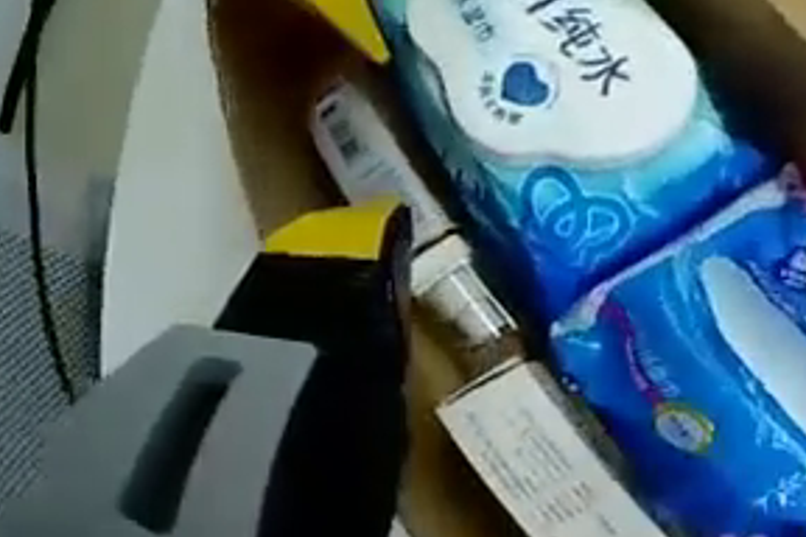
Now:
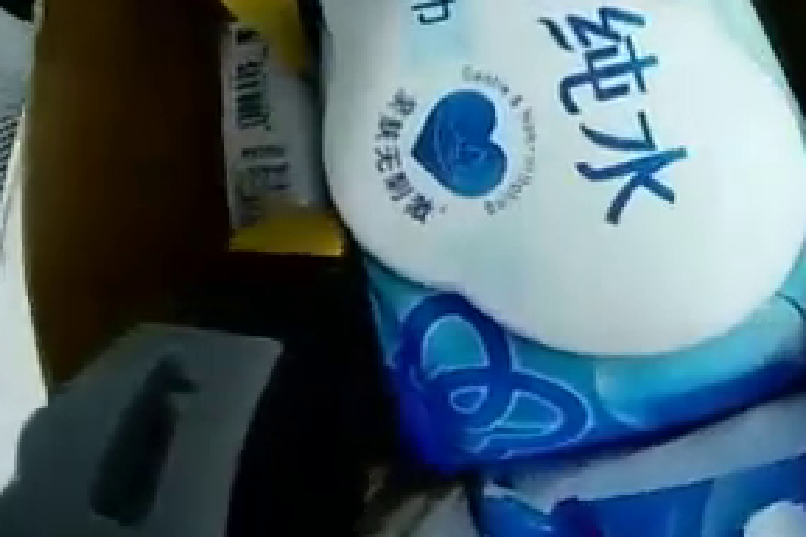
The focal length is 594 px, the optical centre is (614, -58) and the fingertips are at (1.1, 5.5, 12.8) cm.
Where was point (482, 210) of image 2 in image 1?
[545, 109]
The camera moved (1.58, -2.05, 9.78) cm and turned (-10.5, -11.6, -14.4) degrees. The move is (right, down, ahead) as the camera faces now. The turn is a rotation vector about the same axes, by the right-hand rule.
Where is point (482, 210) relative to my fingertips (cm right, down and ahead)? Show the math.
In image 1: (545, 109)
Lens distortion: noticeable, but triangulation still works here
With the camera's turn undone = (545, 109) rotated by (10.5, 11.6, 14.4) degrees = (641, -11)
Shift in y = -11 − 210 = -221 px
Pixels from centre = -11 − (-58) = 47 px
Depth = (focal length × move down − pixels from centre × move ahead) ÷ shift = (594 × (-2.05) − 47 × 9.78) ÷ (-221) = (-1217.7 − 459.66) ÷ (-221) = -1677.36 ÷ (-221) = 7.6 cm
Right of the camera ≈ -1.9 cm
Down from the camera ≈ 3.8 cm
Offset = (right, down, depth) − fingertips = (-1.9, 3.8, 7.6) − (1.1, 5.5, 12.8) = (-3.0, -1.7, -5.2) cm
Would closing now pinch that exact spot? no
